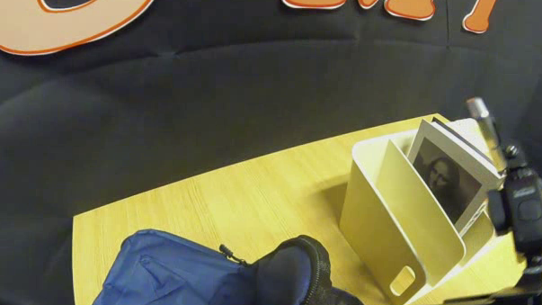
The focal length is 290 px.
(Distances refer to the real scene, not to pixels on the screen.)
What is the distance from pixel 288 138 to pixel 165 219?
1.067 feet

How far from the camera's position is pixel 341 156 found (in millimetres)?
659

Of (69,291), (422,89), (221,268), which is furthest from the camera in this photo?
(422,89)

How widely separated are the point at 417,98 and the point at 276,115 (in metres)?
0.421

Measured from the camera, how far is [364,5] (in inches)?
16.76

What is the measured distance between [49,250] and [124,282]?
33.7 cm

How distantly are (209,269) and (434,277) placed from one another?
353 mm

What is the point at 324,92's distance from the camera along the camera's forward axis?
22.68 inches

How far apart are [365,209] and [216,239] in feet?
0.863

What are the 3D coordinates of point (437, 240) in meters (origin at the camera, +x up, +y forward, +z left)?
(-0.140, 0.359, -0.250)

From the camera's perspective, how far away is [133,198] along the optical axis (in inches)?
21.48

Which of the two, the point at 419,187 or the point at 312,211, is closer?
the point at 419,187

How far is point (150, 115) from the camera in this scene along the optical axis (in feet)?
1.469

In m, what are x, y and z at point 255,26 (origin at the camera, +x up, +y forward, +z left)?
(0.219, 0.400, 0.025)

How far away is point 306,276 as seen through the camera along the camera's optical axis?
14.7 centimetres

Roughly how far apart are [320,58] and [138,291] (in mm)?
512

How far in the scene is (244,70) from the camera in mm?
463

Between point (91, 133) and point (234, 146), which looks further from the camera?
point (234, 146)

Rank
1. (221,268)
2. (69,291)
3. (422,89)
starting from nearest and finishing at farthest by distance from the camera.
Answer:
(221,268) → (69,291) → (422,89)

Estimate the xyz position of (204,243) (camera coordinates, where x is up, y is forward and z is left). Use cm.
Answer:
(-17.7, 47.0, 11.9)

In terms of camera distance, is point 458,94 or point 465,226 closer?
point 465,226

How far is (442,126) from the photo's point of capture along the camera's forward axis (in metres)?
0.381

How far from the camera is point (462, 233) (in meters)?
0.355
